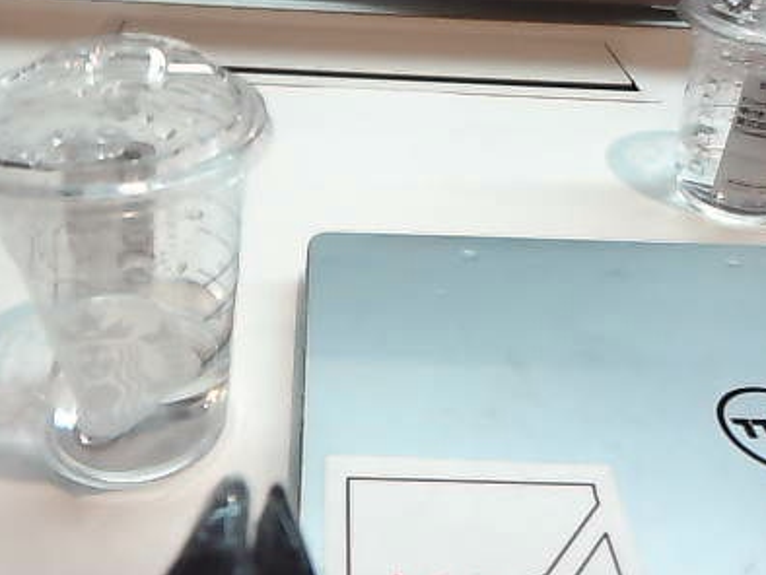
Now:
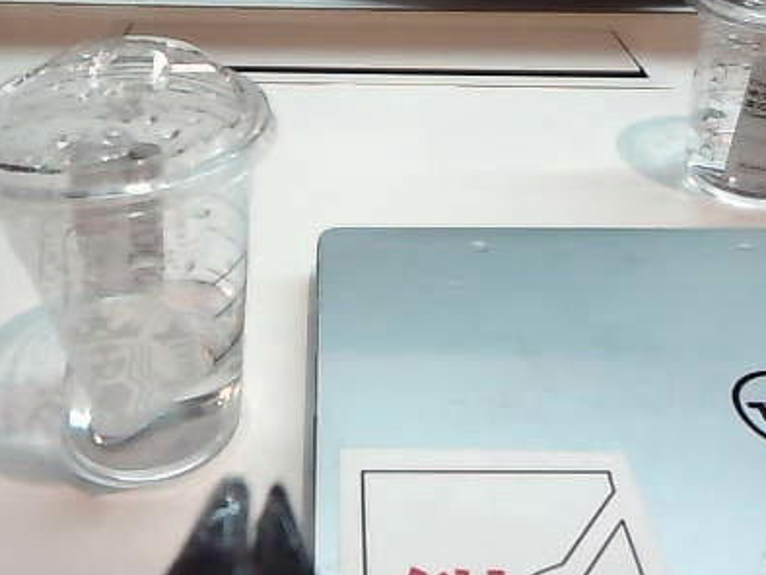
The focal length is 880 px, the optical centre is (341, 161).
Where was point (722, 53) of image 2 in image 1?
[715, 69]
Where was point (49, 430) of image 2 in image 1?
[33, 429]
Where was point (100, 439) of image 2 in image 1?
[85, 440]
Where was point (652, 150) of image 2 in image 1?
[641, 164]
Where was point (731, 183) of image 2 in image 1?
[719, 199]
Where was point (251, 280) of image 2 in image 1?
[241, 283]
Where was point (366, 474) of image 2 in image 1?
[351, 481]
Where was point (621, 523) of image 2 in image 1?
[604, 536]
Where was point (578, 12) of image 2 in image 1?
[572, 24]
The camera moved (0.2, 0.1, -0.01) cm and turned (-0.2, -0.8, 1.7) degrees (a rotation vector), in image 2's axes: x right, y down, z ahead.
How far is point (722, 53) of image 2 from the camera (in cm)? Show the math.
Match in image 1: (715, 69)
Lens distortion: small
Without the rotation = (715, 69) rotated by (0.2, 0.8, -1.7) degrees = (727, 54)
Parallax in x = 727 − 722 = 5 px, too small to triangulate
Depth ≈ 43.3 cm
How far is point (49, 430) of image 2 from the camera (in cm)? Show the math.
Match in image 1: (33, 429)
Lens distortion: small
Without the rotation = (33, 429) rotated by (0.2, 0.8, -1.7) degrees = (55, 433)
Parallax in x = 55 − 49 = 6 px, too small to triangulate
Depth ≈ 31.7 cm
